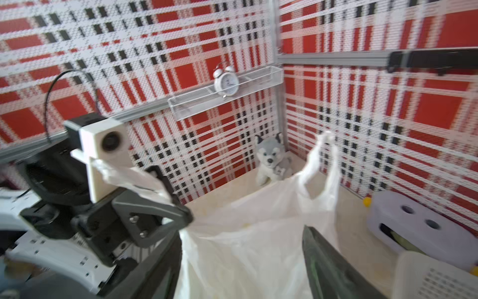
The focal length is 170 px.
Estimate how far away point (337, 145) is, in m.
0.667
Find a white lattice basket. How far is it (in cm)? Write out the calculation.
Pixel: (201, 99)
Edge pixels: (171, 110), (283, 72)
Size in pixels = √((283 − 171)² + (110 − 72)²) = 118 px
Physical size ≈ 45.1 cm
Depth = focal length × physical size ÷ size in pixels = 170 × 45.1 ÷ 118 = 65.0 cm
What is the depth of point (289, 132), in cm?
90.6
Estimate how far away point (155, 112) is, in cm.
62.3
